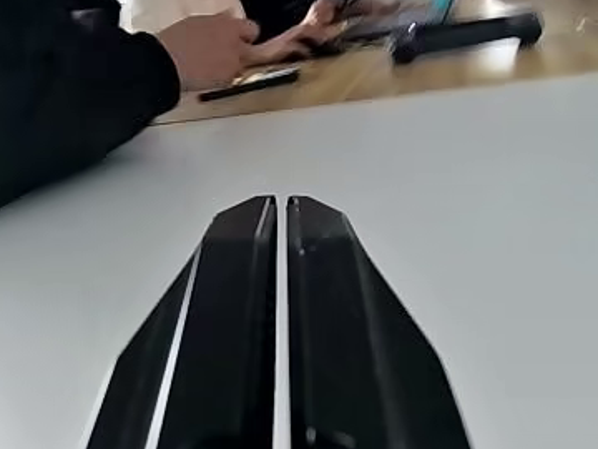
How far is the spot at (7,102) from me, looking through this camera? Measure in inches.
roughly 17.2 inches
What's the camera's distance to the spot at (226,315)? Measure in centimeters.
roughly 6.4 centimeters
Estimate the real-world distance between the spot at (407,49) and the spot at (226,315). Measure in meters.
roughly 0.719 meters
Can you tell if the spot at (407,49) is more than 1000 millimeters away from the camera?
no
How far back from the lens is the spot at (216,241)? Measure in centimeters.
roughly 7.5 centimeters
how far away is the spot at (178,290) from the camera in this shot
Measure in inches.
roughly 2.7 inches
